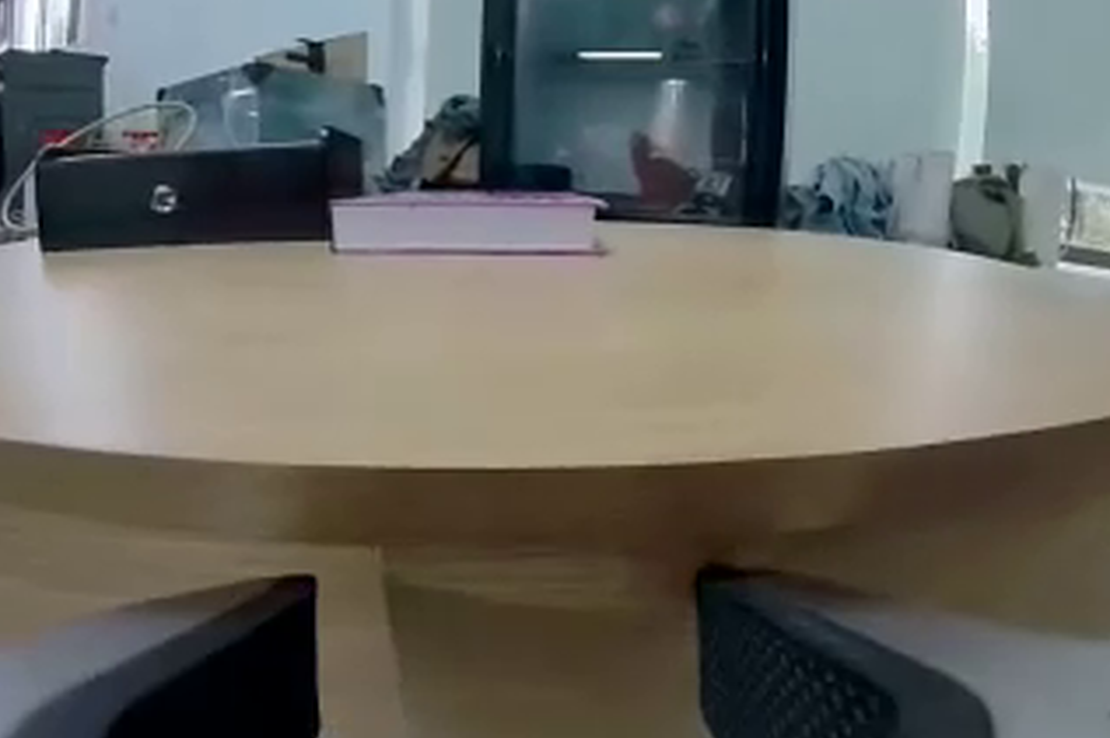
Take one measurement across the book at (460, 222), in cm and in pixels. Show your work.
Physical span ≈ 15.5 cm
Opposite edges: (330, 222), (597, 222)
Span in the image = 597 − 330 = 267 px
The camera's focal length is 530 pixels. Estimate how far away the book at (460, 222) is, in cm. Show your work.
Depth = focal length × physical span ÷ span in the image = 530 × 15.5 ÷ 267 = 30.8 cm
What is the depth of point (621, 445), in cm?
8.5
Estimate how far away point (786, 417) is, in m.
0.096
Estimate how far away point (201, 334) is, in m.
0.138
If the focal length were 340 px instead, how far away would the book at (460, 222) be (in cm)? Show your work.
Depth = focal length × physical span ÷ span in the image = 340 × 15.5 ÷ 267 = 19.7 cm
